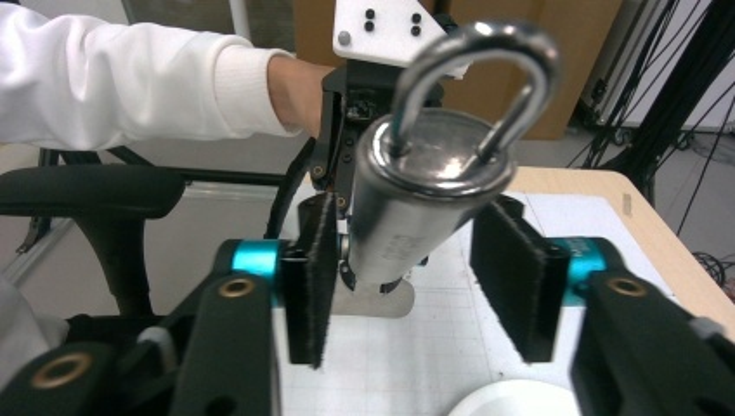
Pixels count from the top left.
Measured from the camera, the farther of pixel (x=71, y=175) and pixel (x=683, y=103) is pixel (x=683, y=103).
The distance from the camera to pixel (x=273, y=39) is 265 centimeters.
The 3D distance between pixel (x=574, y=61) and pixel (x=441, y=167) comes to 206 centimeters.
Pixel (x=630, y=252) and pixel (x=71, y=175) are 78 centimeters apart.
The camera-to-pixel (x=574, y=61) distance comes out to 176 centimeters.
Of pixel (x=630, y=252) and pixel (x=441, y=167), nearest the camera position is pixel (x=441, y=167).
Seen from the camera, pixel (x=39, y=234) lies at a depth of 135 centimeters.
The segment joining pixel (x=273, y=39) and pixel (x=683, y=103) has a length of 238 centimeters.
